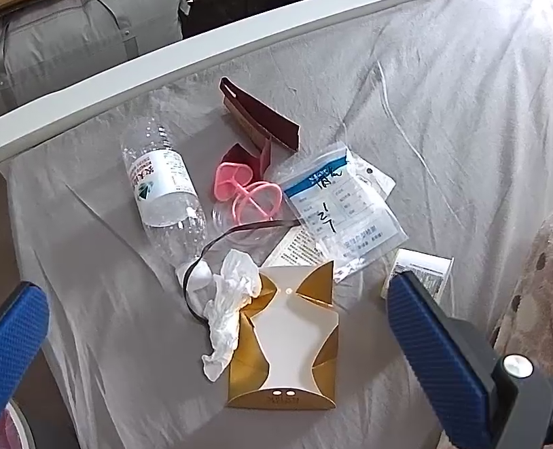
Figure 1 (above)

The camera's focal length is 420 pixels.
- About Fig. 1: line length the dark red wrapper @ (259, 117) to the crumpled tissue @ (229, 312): 24.3cm
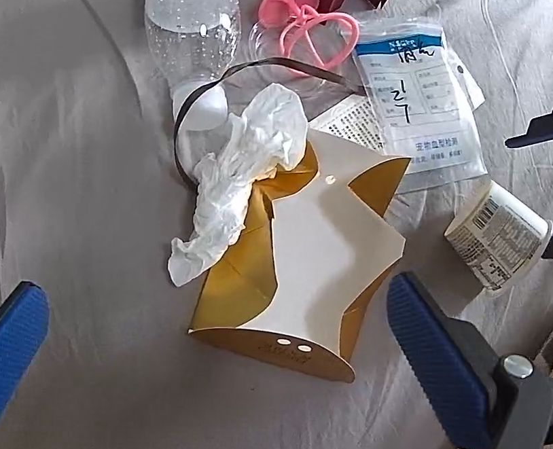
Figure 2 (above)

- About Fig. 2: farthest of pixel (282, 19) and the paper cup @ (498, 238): pixel (282, 19)
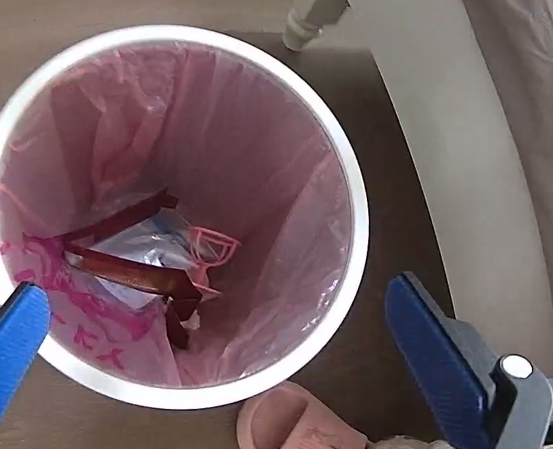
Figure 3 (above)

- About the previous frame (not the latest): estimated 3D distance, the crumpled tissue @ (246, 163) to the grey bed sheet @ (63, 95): 13.4cm
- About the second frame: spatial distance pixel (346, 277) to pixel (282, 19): 19.7cm
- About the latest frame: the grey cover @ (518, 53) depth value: 27.3cm
